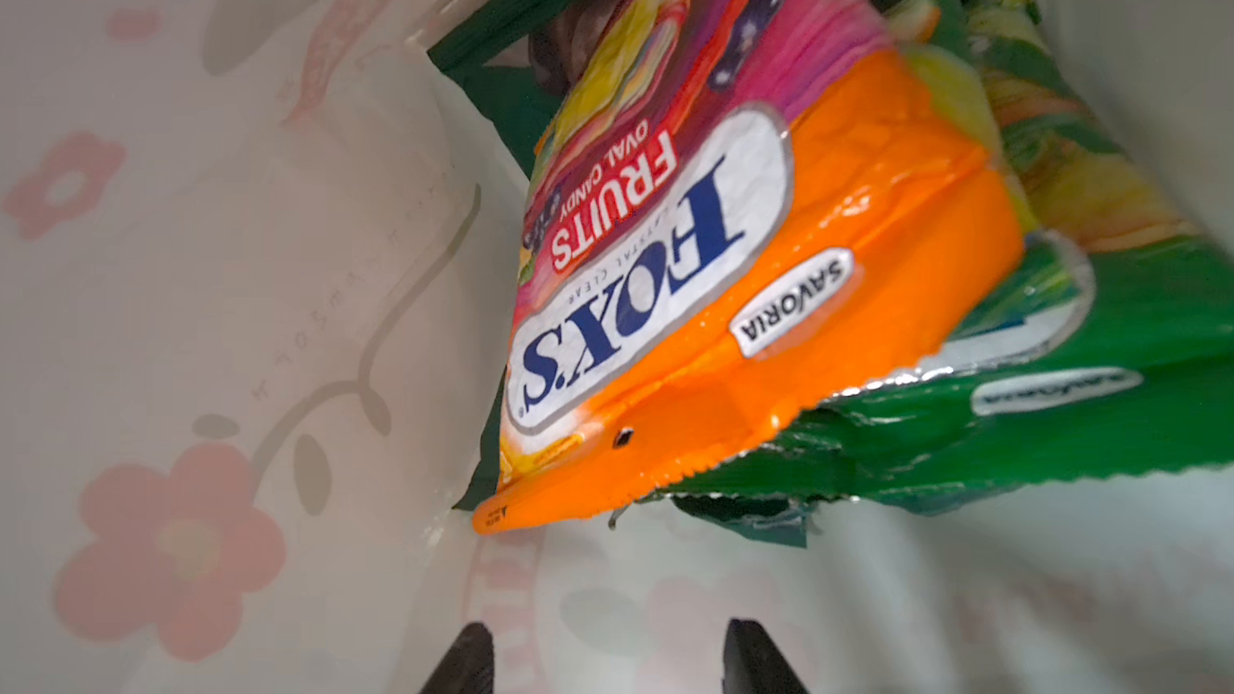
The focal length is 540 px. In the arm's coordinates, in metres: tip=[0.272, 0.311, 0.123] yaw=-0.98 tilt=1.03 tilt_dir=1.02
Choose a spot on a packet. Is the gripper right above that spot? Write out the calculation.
Packet: pixel (772, 228)
Going straight down, the gripper lands at: (792, 629)
Gap right in the image ≈ 0.041 m, after correcting for the viewing angle (in raw pixels, the point is left of the landing spot)
Gap up in the image ≈ 0.061 m
Image right, in the arm's axes = (cos(yaw), sin(yaw)) = (cos(-0.98), sin(-0.98)) = (0.557, -0.830)
Image up, in the arm's axes = (-sin(yaw), cos(yaw)) = (0.830, 0.557)
Move = gap right × image right + gap up × image up = 0.041 × (0.557, -0.830) + 0.061 × (0.830, 0.557) = (0.073, 0.000) m
Goal = tip + move = (0.272, 0.311) + (0.073, 0.000) = (0.345, 0.311) m
Length of the move = √(0.073² + 0.000²) = 0.073 m
Lined up (within 0.02 m)? 0.073 ≥ 0.02, so no
